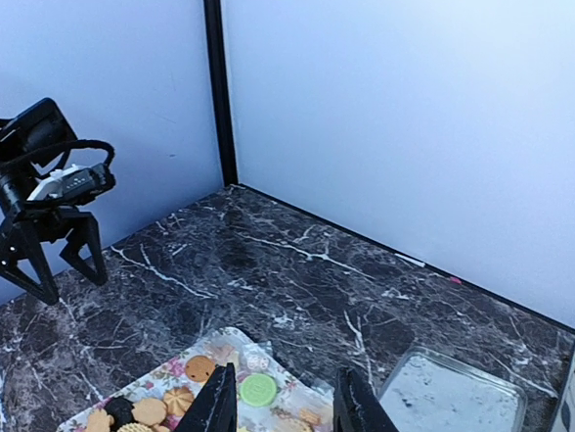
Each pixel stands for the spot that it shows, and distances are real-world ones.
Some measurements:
Say how far the spot at <247, 139> is from the spot at <375, 150>.
Answer:
Approximately 345 mm.
Which of the spot at <247, 139> and the spot at <20, 181> is the camera farther from?
Answer:
The spot at <247, 139>.
Out of the spot at <84, 6> and the spot at <574, 226>, which is closer in?
Answer:
The spot at <574, 226>.
distance from camera to the spot at <160, 228>?
Answer:
Approximately 688 mm.
What depth would a depth sensor at the camera report for the spot at <375, 150>?
Answer:
Approximately 567 mm.
how far between the spot at <574, 226> and the spot at <84, 6>
Answer:
Approximately 907 mm.
What's the camera depth reading for the spot at <176, 152>?
Answer:
Approximately 753 mm.
